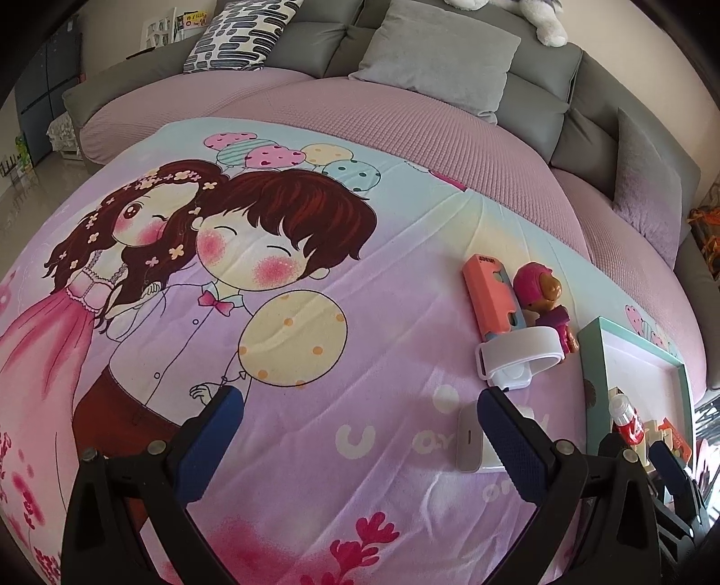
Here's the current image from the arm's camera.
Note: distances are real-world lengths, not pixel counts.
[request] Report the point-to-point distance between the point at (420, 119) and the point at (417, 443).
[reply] roughly 50.8 cm
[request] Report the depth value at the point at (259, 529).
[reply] roughly 9.8 cm
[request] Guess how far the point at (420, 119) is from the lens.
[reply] roughly 40.8 cm
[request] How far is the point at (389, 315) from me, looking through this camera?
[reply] roughly 17.6 cm
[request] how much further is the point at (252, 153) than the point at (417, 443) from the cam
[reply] roughly 10.9 cm
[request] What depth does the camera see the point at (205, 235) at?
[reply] roughly 18.0 cm
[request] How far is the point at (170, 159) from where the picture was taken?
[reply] roughly 22.3 cm
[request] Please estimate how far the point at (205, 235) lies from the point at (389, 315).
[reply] roughly 14.8 cm
